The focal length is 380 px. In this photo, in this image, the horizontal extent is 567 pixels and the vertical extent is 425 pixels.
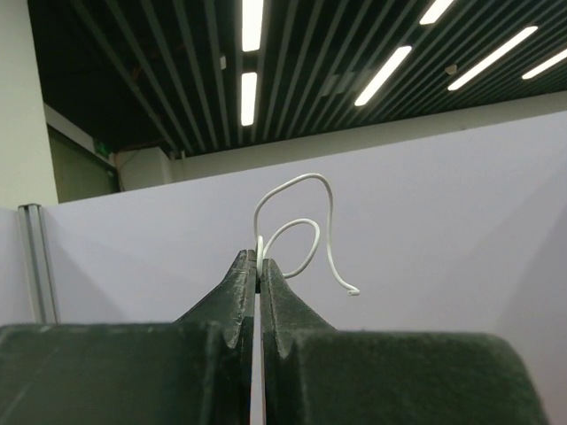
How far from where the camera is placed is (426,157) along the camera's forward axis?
775mm

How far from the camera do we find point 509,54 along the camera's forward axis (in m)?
3.460

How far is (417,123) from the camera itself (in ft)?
15.016

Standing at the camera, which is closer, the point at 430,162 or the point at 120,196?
the point at 120,196

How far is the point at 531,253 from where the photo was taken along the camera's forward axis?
782 mm

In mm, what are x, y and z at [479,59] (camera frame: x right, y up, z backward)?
(1702, 1331, -3421)

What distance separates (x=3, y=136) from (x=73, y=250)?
60.5cm

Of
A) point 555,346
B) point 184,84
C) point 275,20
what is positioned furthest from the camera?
point 184,84

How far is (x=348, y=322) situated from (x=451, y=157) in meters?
0.386

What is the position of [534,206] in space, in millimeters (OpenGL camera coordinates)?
(501, 11, -790)

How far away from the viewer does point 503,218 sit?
0.782 m

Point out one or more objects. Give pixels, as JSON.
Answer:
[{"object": "white cable", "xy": [306, 220]}]

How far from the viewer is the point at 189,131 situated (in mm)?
3649

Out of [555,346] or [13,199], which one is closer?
[555,346]

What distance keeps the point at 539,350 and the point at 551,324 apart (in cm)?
5.7

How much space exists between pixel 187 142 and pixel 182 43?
5.736ft

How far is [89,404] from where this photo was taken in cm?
2.9

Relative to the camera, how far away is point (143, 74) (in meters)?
2.483
